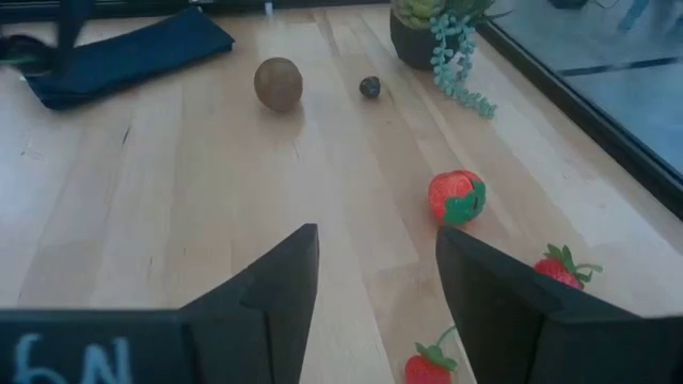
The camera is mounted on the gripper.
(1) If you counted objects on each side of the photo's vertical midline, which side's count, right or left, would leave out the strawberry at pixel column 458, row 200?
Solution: left
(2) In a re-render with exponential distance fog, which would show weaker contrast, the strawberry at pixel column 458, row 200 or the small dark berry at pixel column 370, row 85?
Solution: the small dark berry
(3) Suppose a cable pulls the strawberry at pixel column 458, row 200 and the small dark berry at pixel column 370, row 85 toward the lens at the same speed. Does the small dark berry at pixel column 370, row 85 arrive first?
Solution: no
